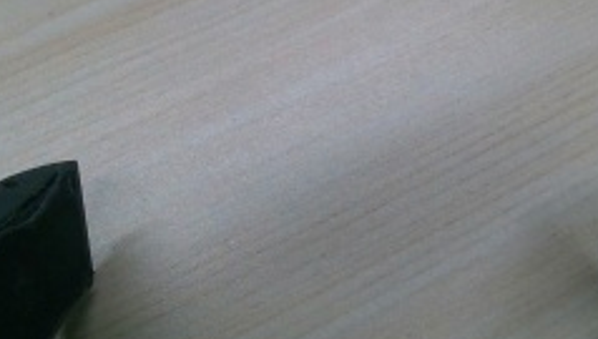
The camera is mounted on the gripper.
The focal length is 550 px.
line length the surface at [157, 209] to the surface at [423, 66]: 6.5cm
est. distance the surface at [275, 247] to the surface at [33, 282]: 4.4cm
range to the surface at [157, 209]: 10.9cm
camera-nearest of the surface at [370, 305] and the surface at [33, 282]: the surface at [33, 282]
